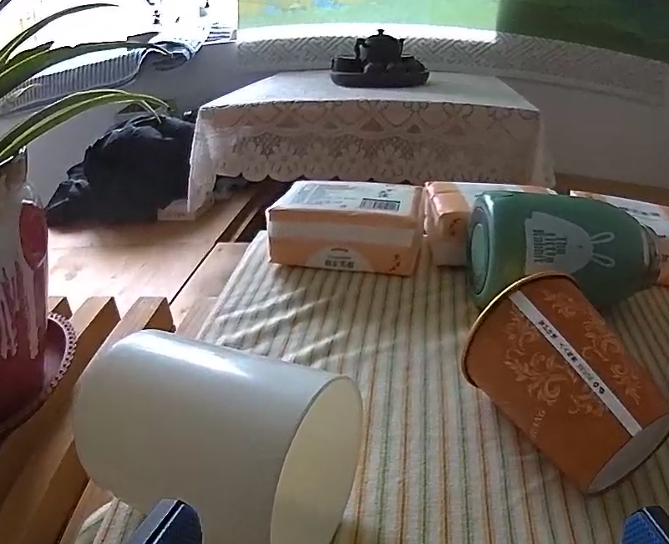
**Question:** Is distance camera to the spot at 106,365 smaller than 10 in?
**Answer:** Yes.

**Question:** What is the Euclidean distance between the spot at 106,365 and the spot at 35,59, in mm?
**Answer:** About 162 mm.

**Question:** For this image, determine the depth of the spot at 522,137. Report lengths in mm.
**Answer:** About 962 mm.

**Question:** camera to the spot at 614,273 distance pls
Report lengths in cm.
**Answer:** About 28.1 cm.

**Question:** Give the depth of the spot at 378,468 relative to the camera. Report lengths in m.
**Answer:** About 0.214 m.

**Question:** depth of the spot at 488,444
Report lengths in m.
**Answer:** About 0.222 m.

